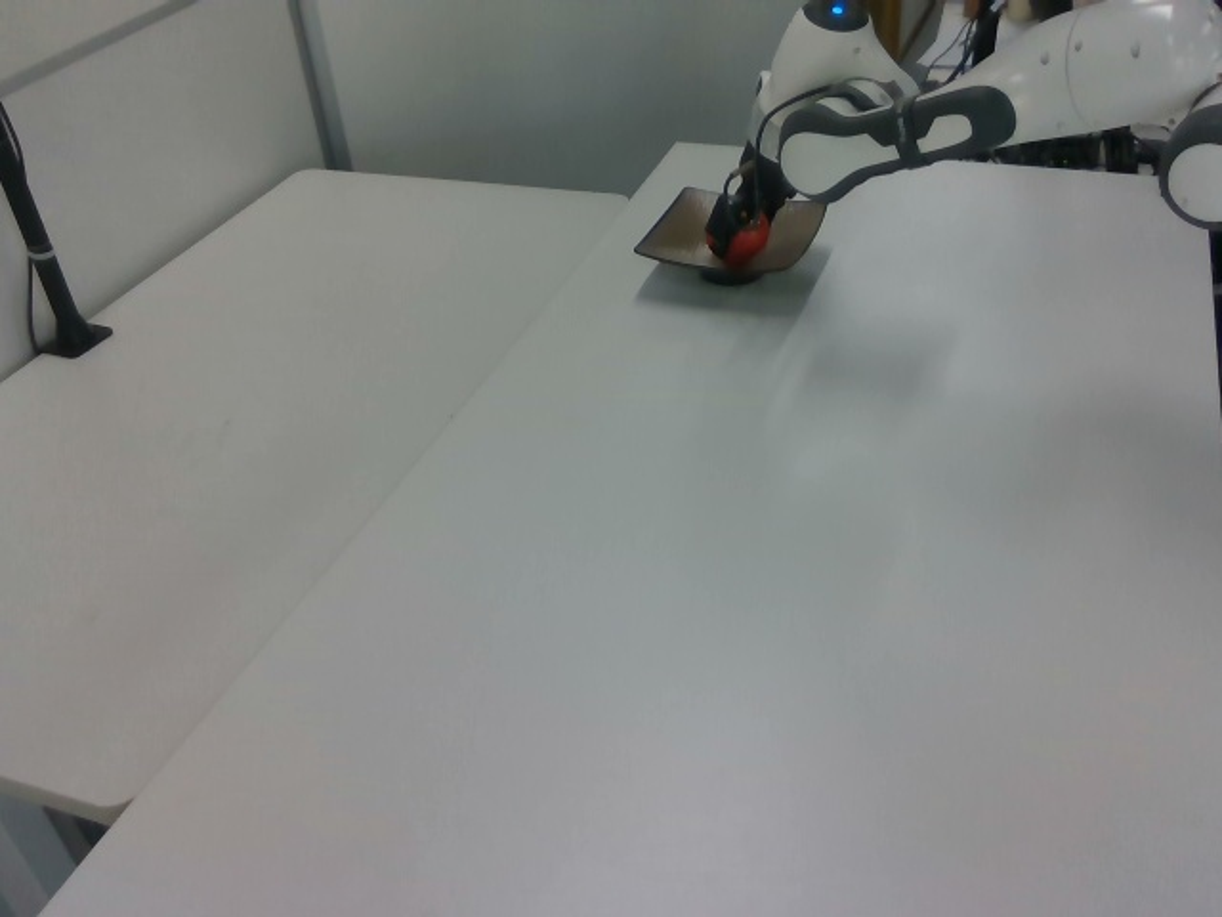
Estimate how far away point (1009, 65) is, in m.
1.065
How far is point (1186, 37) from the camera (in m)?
0.965
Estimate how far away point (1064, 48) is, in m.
1.034
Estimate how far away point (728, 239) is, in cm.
147.0
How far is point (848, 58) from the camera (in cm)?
122.4
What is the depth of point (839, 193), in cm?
121.5
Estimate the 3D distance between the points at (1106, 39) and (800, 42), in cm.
33.0
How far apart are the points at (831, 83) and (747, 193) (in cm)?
19.7
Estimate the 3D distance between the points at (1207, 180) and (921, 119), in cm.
27.0
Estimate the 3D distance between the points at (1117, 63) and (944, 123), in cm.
15.8
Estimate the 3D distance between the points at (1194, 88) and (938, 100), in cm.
21.8
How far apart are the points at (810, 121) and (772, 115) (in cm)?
13.1
